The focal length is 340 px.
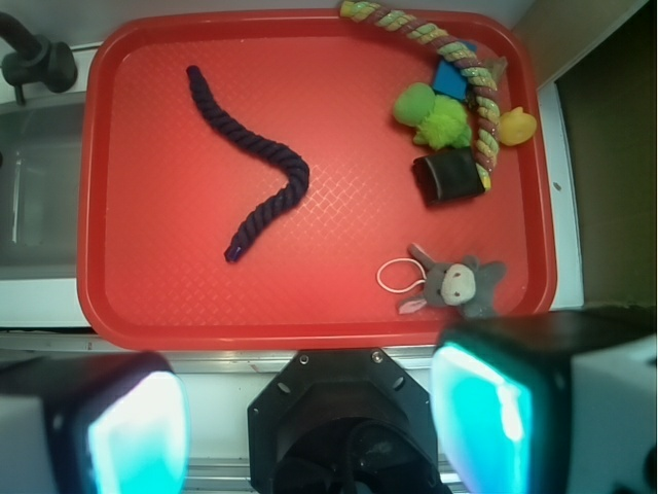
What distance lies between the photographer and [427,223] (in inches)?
11.36

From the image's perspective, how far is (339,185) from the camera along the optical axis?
0.289 m

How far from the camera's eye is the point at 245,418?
273 millimetres

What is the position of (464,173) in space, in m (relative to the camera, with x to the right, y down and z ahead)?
(0.122, -0.063, 0.268)

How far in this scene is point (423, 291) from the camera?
0.274m

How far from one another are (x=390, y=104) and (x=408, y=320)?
0.188 m

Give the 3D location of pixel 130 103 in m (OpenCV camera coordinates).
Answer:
(-0.163, -0.133, 0.293)

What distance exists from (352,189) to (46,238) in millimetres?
278

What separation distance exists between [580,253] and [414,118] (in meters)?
0.195

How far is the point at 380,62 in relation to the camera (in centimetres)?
29.8

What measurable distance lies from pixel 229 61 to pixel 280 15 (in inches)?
2.31

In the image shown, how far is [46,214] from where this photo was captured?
0.968 ft

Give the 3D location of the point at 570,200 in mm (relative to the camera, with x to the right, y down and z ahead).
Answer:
(236, -48, 296)

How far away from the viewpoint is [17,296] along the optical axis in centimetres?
28.6

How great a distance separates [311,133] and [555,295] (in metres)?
0.249

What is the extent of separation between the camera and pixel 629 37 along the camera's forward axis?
218mm

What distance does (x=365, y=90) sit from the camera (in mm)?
296

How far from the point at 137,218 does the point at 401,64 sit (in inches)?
10.61
